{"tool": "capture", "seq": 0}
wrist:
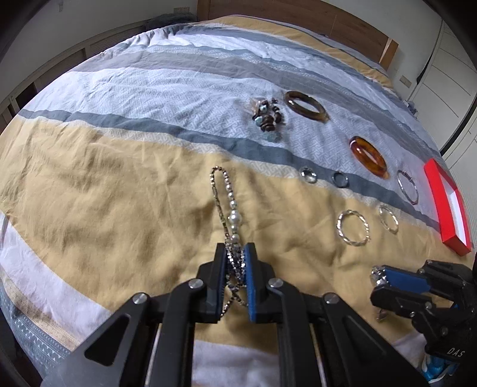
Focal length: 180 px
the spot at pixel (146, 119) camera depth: 19 centimetres
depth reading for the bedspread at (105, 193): 13 centimetres
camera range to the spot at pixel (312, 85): 33 centimetres
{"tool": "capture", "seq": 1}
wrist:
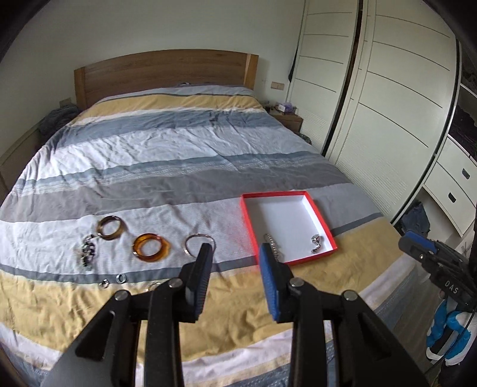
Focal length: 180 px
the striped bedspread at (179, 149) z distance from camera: 72 centimetres
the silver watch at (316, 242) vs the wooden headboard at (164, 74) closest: the silver watch
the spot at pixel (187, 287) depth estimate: 8 centimetres
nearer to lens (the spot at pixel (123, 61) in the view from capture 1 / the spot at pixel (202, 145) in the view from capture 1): the spot at pixel (202, 145) in the view from capture 1
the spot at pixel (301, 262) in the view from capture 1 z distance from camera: 38 centimetres
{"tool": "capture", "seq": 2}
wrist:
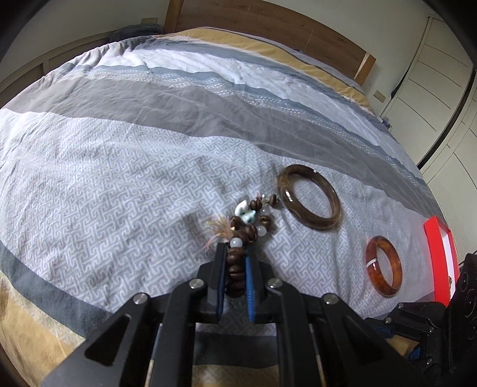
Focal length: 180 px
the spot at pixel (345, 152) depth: 27 centimetres
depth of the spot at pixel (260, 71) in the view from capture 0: 32 centimetres
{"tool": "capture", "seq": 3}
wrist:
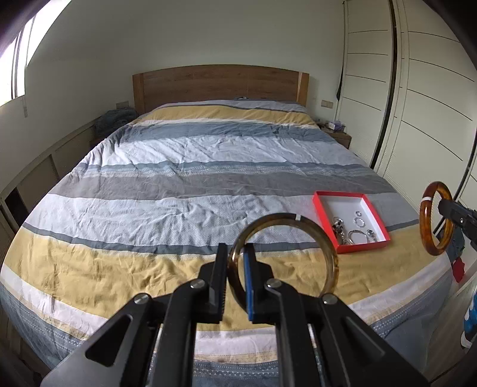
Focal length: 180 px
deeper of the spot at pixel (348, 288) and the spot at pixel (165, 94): the spot at pixel (165, 94)
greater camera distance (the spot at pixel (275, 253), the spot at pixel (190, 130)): the spot at pixel (190, 130)
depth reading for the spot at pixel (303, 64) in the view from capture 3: 150 centimetres
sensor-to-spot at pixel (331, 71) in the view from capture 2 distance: 97 centimetres
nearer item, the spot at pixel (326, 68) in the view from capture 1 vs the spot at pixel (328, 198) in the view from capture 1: the spot at pixel (328, 198) in the view from capture 1
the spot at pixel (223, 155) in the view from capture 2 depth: 17 centimetres
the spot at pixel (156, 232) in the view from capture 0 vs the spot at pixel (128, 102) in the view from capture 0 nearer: the spot at pixel (156, 232) in the view from capture 0
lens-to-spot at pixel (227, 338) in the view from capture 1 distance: 26 centimetres
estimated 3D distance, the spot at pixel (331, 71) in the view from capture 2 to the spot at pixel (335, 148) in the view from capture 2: 124 centimetres
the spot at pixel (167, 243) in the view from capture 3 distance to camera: 40 centimetres
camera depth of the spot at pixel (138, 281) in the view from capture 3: 31 centimetres
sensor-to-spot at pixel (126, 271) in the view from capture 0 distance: 11 centimetres
